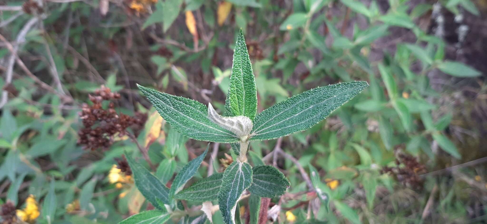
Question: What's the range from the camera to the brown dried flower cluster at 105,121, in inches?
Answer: roughly 11.1 inches

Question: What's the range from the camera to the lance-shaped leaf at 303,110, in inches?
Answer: roughly 6.8 inches

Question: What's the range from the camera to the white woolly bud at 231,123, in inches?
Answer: roughly 6.3 inches

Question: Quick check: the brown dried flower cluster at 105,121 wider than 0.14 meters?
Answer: no

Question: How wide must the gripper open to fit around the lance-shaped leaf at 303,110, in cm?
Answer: roughly 1.8 centimeters

